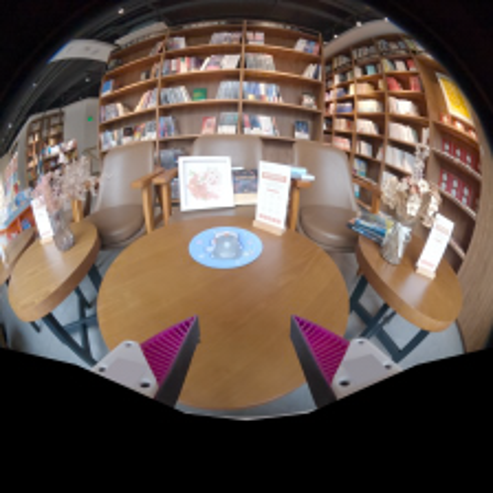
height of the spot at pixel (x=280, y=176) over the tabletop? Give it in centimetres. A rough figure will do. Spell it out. eighteen centimetres
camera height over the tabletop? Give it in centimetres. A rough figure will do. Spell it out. thirty centimetres
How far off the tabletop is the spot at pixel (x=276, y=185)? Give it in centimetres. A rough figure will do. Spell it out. fifteen centimetres
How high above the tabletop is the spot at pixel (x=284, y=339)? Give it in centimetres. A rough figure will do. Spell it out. zero centimetres
